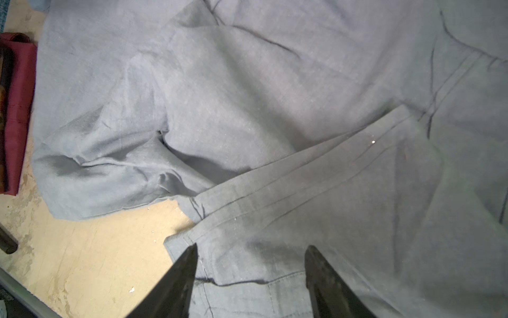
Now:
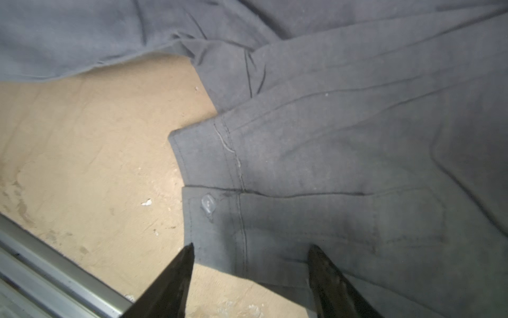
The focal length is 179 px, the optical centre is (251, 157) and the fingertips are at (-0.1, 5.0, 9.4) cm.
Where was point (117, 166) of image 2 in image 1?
[114, 267]
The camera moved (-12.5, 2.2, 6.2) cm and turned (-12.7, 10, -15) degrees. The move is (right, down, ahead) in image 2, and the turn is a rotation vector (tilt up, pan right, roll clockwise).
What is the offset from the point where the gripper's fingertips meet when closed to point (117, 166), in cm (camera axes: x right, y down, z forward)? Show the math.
In image 1: (114, 267)
Lens distortion: small
With the camera's turn undone = (114, 267) rotated by (12.7, -10, 15) degrees = (51, 188)
Disparity in x = 51 - 117 = -66 px
Pixels from centre = 51 - 251 = -200 px
Depth = (focal length * move right - pixels from centre * move ahead) / disparity = (179 * (-12.5) - (-200) * 6.2) / (-66) = (-2237.5 - (-1240)) / (-66) = -997.5 / (-66) = 15.1 cm
Right of the camera = (x - centre x) * depth / focal length = (117 - 251) * 15.1 / 179 = -11.3 cm
Down from the camera = (y - centre y) * depth / focal length = (166 - 157) * 15.1 / 179 = 0.8 cm
Offset = (right, down, depth) - fingertips = (-11.3, 0.8, 15.1) - (-0.1, 5.0, 9.4) = (-11.2, -4.2, 5.7) cm
Between the fingers? no
